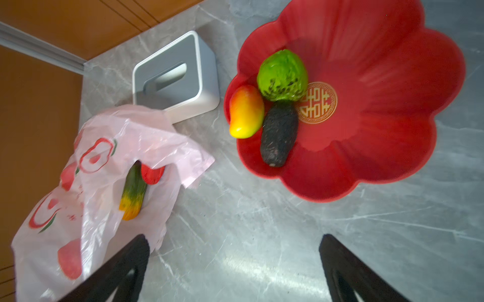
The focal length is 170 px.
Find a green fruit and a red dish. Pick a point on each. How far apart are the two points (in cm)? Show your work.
Green fruit: pixel (283, 72), depth ≈ 21.6 cm
Red dish: pixel (387, 67), depth ≈ 20.4 cm
Difference across the image ≈ 12.3 cm
Depth difference = 21.6 − 20.4 = 1.2 cm
Total distance = √(difference across the image² + depth difference²) = √(12.3² + 1.2²) = 12.4 cm
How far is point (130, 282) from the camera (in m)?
0.080
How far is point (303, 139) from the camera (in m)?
0.258
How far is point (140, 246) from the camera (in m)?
0.085
